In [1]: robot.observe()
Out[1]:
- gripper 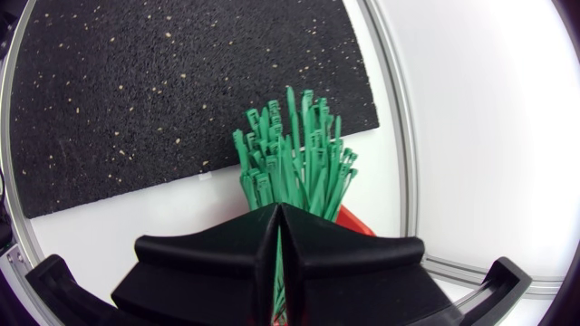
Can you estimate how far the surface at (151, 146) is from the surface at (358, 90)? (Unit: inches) 12.7 inches
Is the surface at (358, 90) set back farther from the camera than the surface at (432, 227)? No
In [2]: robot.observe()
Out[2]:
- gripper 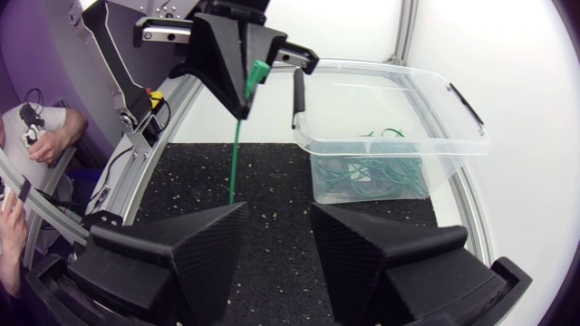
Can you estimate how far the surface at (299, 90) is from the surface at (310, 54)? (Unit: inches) 2.6 inches
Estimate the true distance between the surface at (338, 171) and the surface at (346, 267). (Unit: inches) 7.8 inches
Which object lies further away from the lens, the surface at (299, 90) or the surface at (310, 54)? The surface at (299, 90)
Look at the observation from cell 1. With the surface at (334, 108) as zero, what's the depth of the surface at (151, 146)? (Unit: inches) -4.6 inches
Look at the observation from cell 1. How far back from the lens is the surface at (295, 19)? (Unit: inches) 10.6 inches
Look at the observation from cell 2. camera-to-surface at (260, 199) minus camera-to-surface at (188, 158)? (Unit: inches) -2.9 inches
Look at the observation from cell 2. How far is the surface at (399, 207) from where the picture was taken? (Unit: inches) 12.4 inches
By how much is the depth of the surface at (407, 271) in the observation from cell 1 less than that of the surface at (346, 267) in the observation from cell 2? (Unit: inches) 1.3 inches
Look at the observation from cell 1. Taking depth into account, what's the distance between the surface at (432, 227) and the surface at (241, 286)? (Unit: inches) 21.4 inches
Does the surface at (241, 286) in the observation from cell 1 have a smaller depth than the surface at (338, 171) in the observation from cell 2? Yes
